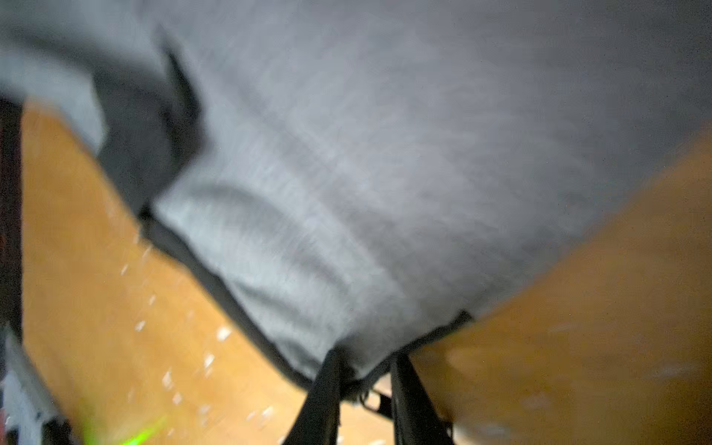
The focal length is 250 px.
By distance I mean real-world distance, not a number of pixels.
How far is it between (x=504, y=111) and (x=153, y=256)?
21.9 cm

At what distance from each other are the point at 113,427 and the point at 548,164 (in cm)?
37.8

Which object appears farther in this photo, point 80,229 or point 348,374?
point 80,229

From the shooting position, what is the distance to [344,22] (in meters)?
0.074

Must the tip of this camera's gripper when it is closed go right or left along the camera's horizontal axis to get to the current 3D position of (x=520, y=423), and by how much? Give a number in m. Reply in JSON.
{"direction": "right", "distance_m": 0.054}

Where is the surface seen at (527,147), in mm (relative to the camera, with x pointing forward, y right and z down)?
(67, 47, -19)

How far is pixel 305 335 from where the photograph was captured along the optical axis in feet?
0.362

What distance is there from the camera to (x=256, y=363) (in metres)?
0.134

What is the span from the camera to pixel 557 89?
0.211 feet

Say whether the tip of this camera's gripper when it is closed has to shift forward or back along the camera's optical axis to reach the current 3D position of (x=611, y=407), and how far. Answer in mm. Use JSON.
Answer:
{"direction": "back", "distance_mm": 24}

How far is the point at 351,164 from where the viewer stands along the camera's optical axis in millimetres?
80

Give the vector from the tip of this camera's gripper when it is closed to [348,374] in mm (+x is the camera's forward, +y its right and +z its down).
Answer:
(8, -3, 8)

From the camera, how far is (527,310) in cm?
7.9

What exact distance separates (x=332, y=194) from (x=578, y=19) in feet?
0.255

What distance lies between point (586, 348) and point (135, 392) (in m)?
0.301

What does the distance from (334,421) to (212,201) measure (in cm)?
9.9

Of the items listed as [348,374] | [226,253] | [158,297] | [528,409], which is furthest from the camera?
[158,297]

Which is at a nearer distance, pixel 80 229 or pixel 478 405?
pixel 478 405

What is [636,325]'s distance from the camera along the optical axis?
0.223 feet

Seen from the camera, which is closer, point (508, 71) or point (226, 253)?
point (508, 71)

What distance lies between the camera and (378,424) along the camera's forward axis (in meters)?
0.105

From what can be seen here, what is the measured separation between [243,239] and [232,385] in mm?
92

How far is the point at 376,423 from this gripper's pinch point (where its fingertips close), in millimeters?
32

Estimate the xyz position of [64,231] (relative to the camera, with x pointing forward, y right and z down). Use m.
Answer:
(0.255, -0.298, 0.009)

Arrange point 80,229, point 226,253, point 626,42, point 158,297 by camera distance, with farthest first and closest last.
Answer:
point 80,229, point 158,297, point 226,253, point 626,42

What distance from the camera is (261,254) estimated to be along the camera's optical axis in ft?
0.354

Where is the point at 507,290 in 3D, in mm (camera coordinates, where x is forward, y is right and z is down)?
(80, 49, 21)
